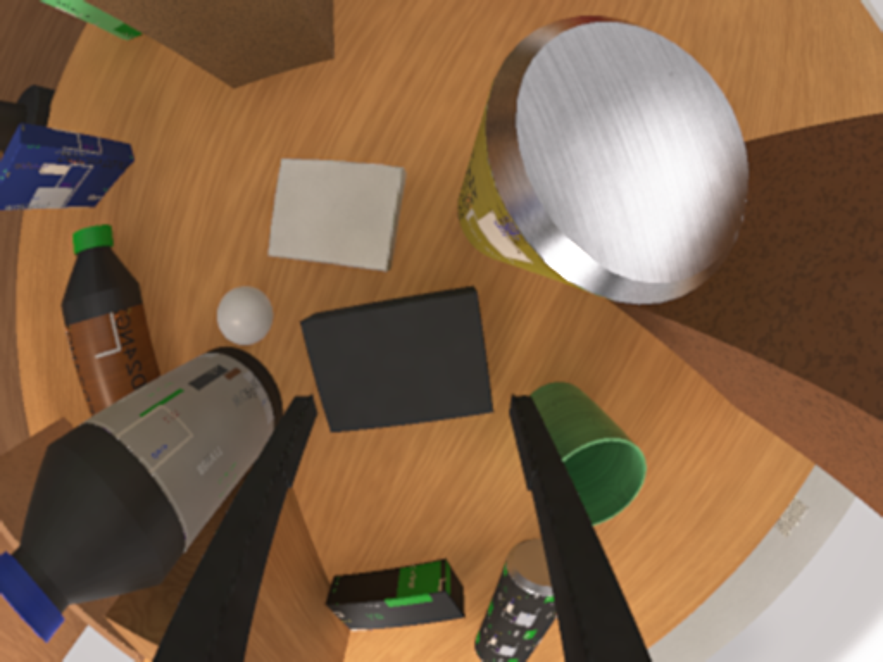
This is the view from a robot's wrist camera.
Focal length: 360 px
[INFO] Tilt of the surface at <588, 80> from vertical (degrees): 90
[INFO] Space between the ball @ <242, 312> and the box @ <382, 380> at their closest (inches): 0.8
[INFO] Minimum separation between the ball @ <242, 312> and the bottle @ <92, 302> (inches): 2.5
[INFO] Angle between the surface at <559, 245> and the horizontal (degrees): 44
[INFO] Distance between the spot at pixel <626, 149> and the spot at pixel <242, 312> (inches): 6.7
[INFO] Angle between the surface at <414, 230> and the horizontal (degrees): 0
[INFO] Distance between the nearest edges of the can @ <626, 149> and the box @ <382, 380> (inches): 0.6
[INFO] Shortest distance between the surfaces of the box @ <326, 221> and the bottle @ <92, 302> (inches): 4.0
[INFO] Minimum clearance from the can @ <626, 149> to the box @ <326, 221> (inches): 1.1
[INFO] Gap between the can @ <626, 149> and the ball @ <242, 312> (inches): 4.2
